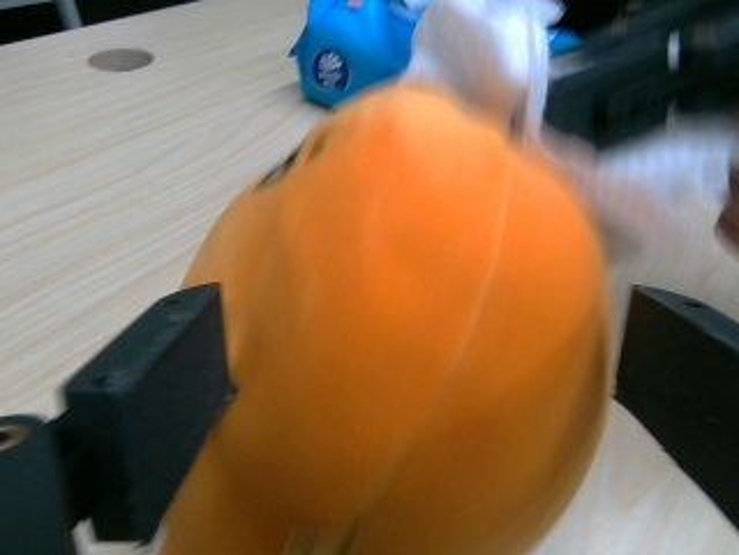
Q: How far away from the viewer does the blue wipes pack located at 349,52 sit (m)? Roughly is fine.
A: 0.33
Q: What's the z-distance of the surface at 497,297 from the camera (m)? Roughly is fine.
A: 0.09
Q: depth from camera for the surface at 677,415
Report lengths in m. Roughly is fine.
A: 0.08
Q: How far does the camera sit from the surface at 232,341 (m)? Roughly is fine.
A: 0.09
Q: Where along the depth axis is the surface at 647,345, counting from the camera (m)? Roughly is fine.
A: 0.09
Q: Work out how far the surface at 603,482 is from the camera's viewpoint. Report lengths in m. Roughly is fine.
A: 0.18
Q: Estimate the camera's range to the surface at 158,486. Report lengths in m. Roughly is fine.
A: 0.07
Q: How far from the camera would you say the surface at 458,200 is (m)? Roughly is fine.
A: 0.09
